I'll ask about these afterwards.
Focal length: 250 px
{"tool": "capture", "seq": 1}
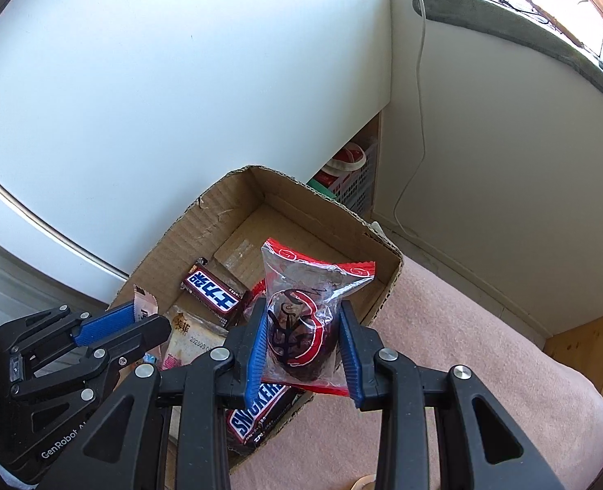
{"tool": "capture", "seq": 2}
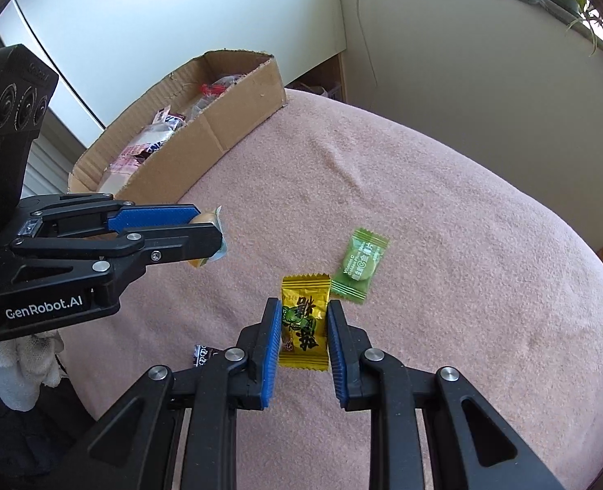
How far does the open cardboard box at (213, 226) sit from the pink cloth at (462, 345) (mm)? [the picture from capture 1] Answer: 252 millimetres
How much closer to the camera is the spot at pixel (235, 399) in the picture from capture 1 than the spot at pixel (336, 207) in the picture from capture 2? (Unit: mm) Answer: 123 millimetres
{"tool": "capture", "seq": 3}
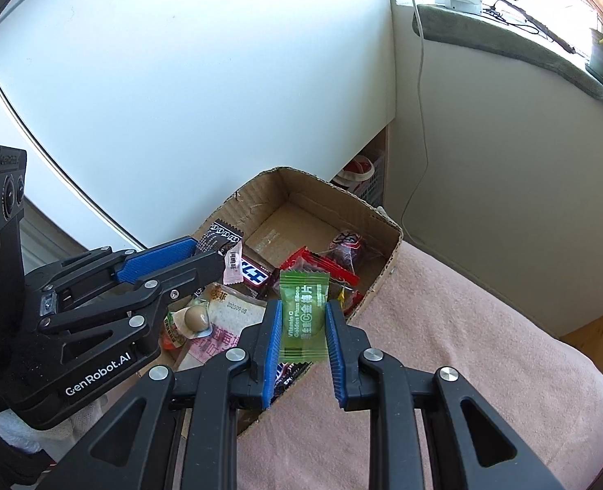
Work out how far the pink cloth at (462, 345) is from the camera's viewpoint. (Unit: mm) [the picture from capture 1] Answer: 170 millimetres
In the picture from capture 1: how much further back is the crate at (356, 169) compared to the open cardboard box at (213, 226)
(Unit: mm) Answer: 357 millimetres
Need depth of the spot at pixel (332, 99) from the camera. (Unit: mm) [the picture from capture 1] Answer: 363 millimetres
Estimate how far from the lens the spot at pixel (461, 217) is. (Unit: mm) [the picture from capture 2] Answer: 163 millimetres
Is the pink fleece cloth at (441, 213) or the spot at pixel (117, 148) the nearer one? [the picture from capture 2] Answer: the pink fleece cloth at (441, 213)
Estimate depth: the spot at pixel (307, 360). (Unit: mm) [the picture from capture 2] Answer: 115 millimetres
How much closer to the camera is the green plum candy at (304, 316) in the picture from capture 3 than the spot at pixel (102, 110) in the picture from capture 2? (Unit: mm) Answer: 125 millimetres
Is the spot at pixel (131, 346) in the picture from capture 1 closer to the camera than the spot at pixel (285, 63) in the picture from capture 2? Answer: yes
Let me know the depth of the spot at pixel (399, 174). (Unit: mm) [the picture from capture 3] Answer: 706 millimetres
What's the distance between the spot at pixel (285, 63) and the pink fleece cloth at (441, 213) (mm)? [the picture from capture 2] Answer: 500 millimetres
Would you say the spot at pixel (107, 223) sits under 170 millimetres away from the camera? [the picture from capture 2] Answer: yes
